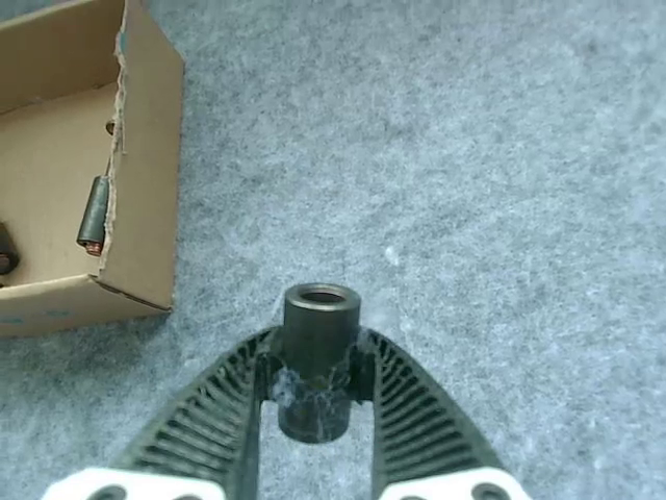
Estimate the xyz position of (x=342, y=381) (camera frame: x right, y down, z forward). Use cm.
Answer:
(-0.1, 3.1, 11.2)

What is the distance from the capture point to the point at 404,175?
8.50 inches

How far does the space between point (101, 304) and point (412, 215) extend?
0.139 meters

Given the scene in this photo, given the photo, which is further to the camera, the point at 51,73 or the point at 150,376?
the point at 51,73

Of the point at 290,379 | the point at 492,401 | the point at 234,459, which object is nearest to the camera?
the point at 234,459

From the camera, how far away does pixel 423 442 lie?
0.087 metres

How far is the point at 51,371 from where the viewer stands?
22.7 cm

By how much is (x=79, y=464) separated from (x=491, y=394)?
7.08 inches

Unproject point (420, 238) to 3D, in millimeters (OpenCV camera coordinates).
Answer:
(33, -5, 204)

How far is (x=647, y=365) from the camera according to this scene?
16.8cm

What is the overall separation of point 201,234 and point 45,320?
0.078 metres

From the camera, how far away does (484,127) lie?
0.703 ft

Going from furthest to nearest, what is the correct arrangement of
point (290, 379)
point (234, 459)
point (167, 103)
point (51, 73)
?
point (51, 73) → point (167, 103) → point (290, 379) → point (234, 459)

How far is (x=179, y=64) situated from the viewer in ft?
0.882

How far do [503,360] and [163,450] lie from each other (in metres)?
0.134

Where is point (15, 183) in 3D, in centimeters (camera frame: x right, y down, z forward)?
(-19.2, -3.9, 27.3)

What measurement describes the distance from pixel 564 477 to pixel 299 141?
0.182 m

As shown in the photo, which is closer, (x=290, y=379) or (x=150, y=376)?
(x=290, y=379)

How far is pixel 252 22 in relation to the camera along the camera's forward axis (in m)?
0.272

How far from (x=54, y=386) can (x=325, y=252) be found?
145mm

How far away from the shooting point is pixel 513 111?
21.3 cm

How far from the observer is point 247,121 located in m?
0.249

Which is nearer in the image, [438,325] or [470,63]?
[438,325]
